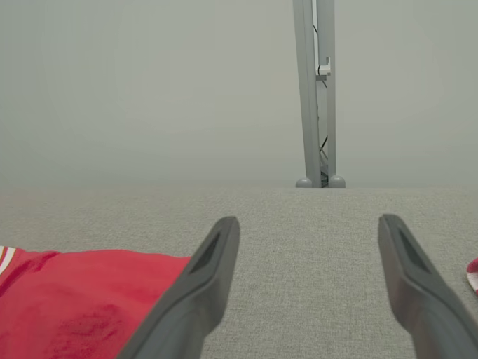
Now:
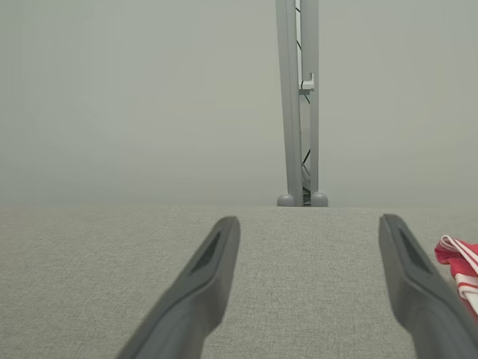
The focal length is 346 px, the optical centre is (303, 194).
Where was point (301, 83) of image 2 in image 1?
[317, 69]
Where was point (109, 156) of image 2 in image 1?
[136, 143]
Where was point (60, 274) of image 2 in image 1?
[98, 248]
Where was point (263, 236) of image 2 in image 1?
[281, 214]
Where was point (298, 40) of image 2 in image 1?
[314, 24]
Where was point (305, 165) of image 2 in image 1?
[323, 150]
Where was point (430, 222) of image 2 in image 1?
[443, 201]
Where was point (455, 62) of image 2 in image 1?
[472, 43]
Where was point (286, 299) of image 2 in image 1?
[302, 269]
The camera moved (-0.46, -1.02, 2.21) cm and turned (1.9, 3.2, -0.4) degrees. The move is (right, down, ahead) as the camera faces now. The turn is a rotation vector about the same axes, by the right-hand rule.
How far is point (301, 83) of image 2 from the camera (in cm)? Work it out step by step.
Match in image 1: (317, 69)
Lens distortion: small
Corrected for the turn = (317, 69) rotated by (-1.9, -3.2, 0.4) degrees = (298, 82)
Parallax in x = 298 − 301 = -3 px, too small to triangulate
Estimated depth ≈ 70.5 cm
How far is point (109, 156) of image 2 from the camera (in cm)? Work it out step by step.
Match in image 1: (136, 143)
Lens distortion: small
Corrected for the turn = (136, 143) rotated by (-1.9, -3.2, 0.4) degrees = (113, 152)
Parallax in x = 113 − 109 = 4 px, too small to triangulate
Estimated depth ≈ 76.9 cm
